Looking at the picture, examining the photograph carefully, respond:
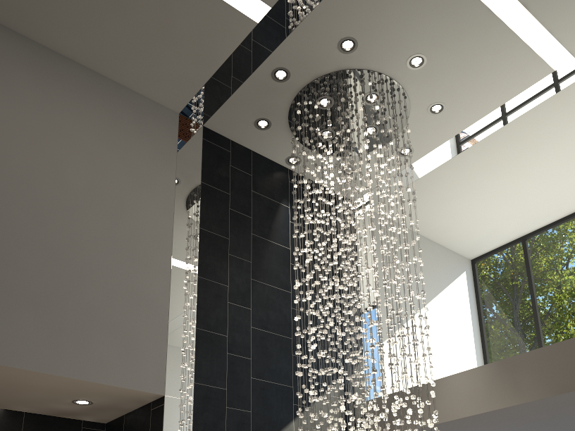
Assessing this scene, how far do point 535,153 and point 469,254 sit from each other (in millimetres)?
2387

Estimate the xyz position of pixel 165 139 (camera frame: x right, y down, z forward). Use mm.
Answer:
(-1261, -746, 6661)

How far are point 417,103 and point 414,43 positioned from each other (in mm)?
784

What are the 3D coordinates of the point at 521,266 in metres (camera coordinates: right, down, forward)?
(3.43, 0.74, 9.01)

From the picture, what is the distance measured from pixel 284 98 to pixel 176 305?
8.15 ft

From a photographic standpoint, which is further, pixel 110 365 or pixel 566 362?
pixel 566 362

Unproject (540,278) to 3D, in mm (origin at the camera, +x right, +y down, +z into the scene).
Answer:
(3589, 884, 8700)

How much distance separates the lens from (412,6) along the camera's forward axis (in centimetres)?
594

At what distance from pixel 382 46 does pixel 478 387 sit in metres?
3.47

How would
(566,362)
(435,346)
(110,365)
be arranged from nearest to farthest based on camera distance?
(110,365) → (566,362) → (435,346)

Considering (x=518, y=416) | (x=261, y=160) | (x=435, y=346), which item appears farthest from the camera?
(x=435, y=346)

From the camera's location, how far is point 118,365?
510 cm

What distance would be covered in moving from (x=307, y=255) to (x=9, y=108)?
292cm

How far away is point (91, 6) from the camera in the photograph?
588 centimetres

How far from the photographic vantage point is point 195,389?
18.0ft

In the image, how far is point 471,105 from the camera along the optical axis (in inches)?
273

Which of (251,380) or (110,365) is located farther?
(251,380)

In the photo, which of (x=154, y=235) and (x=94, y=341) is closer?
(x=94, y=341)

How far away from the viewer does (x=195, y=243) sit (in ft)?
20.6

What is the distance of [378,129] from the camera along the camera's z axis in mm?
6548

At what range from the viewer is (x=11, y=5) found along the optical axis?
5.86 meters

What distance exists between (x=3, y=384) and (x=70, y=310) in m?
0.84

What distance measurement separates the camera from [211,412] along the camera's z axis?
17.9 feet
